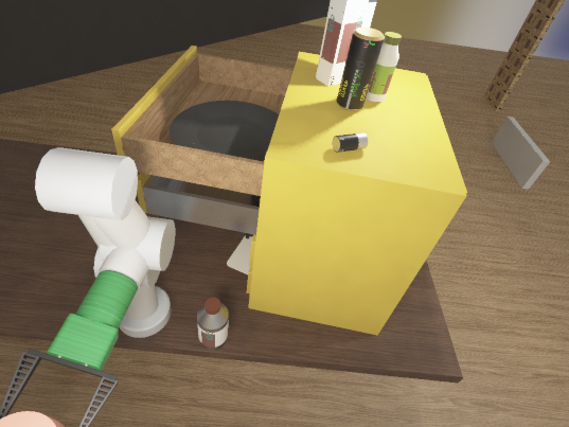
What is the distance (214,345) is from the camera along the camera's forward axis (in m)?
0.75

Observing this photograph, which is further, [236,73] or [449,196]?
[236,73]

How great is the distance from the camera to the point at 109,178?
437 millimetres

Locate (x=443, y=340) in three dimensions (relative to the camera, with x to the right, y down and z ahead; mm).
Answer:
(364, 291, 850)

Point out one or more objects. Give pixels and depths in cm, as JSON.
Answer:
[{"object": "bottle", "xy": [212, 324], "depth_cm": 69.7}, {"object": "box", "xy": [341, 23], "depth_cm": 65.5}, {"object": "can", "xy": [359, 68], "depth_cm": 61.7}, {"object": "plate", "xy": [226, 128], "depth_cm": 75.6}]

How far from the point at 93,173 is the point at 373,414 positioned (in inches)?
56.32

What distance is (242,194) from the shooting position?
2.551 feet

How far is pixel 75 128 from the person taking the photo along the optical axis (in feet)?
8.20

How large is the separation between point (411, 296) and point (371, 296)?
241mm

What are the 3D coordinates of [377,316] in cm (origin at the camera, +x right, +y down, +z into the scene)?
(19.8, 21.8, 78.4)

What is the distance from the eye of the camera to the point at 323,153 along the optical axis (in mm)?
569

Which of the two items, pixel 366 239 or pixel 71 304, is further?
pixel 71 304

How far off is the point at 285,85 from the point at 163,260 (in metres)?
0.53

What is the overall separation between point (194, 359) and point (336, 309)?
3.091 feet

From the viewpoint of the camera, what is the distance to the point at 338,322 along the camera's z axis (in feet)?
2.71

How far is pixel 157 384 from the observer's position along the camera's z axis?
1415 millimetres

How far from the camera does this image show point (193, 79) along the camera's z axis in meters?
0.86

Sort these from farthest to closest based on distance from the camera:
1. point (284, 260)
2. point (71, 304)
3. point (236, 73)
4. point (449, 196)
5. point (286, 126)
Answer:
point (236, 73) → point (71, 304) → point (284, 260) → point (286, 126) → point (449, 196)
